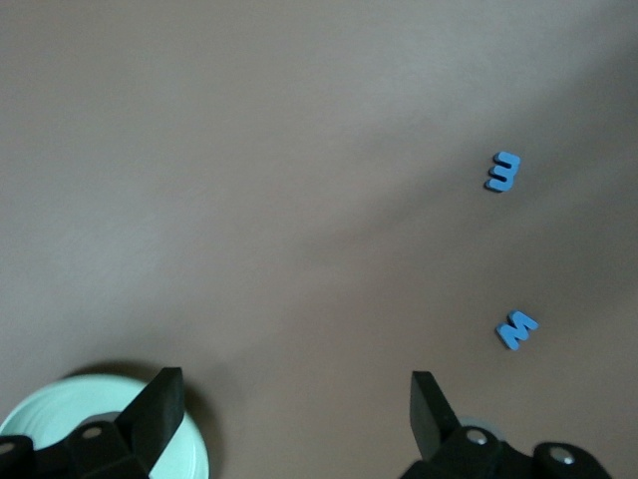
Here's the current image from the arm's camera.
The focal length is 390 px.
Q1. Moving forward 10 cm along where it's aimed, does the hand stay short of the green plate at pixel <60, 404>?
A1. Yes

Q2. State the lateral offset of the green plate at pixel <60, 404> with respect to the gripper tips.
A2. Left by 24.3 cm

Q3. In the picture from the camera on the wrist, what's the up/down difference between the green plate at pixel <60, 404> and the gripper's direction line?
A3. Down by 11.1 cm

